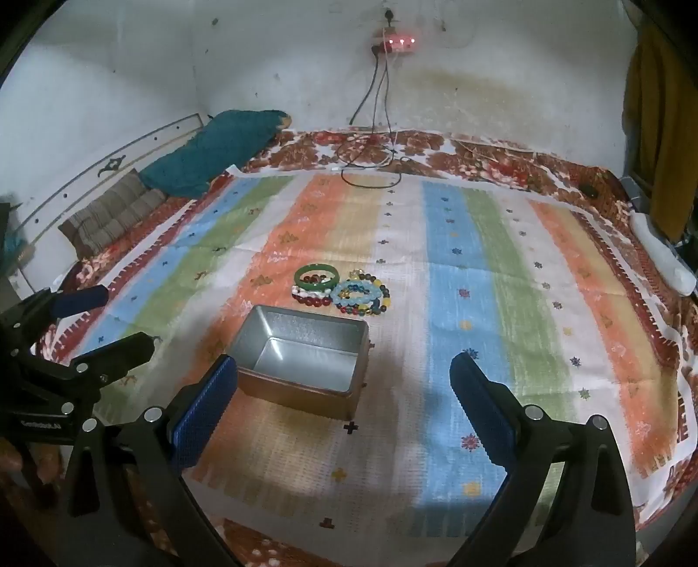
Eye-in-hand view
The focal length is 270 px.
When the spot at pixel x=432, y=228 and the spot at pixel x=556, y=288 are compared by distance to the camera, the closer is the spot at pixel x=556, y=288.
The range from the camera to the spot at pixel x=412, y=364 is 31.5 cm.
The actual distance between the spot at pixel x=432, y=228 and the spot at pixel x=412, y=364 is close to 32.2 cm.
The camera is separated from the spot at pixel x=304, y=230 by 54.7 cm.
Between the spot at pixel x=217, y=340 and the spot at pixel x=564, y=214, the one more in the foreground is the spot at pixel x=217, y=340.
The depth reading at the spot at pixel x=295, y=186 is 71.1 cm.
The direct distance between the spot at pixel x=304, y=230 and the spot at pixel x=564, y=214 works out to 76.5 cm.
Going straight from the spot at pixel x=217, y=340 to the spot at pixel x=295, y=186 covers 51.4 cm.
